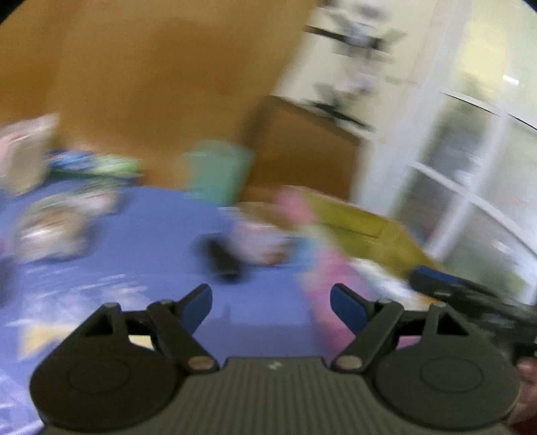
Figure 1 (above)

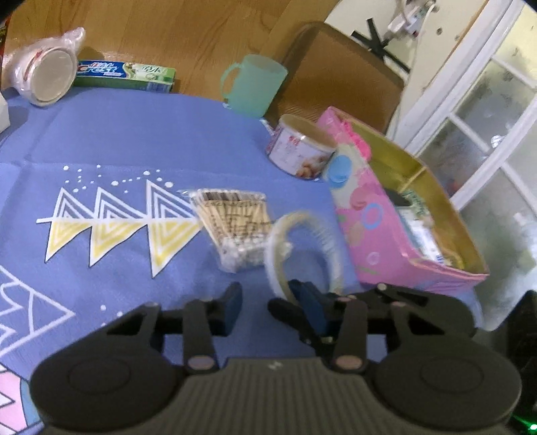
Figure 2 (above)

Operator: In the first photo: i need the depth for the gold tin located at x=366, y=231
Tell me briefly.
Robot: Looks like 54.9 centimeters.
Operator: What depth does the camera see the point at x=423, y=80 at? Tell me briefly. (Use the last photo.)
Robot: Somewhere near 54.7 centimeters.
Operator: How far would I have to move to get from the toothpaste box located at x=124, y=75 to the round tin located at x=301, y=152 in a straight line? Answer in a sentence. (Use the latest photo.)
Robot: My estimate is 30.9 centimeters.
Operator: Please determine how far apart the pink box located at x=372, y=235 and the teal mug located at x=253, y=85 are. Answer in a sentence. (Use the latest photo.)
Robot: It's about 30.6 centimeters.
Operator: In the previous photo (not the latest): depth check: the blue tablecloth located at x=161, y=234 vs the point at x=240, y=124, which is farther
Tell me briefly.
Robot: The point at x=240, y=124.
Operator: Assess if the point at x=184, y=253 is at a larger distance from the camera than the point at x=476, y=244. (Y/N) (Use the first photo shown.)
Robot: N
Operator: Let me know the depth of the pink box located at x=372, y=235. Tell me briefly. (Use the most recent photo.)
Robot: Looks like 24.3 centimeters.
